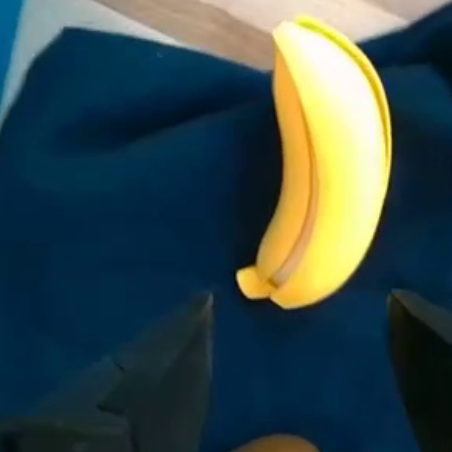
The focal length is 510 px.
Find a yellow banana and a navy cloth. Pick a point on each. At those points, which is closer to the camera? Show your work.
Yellow banana: at (330, 99), depth ≈ 14.7 cm
Navy cloth: at (123, 203), depth ≈ 17.8 cm
Comparison: 14.7 < 17.8
Answer: yellow banana
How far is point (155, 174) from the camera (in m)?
0.173
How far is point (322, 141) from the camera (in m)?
0.150
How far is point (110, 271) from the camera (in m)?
0.200
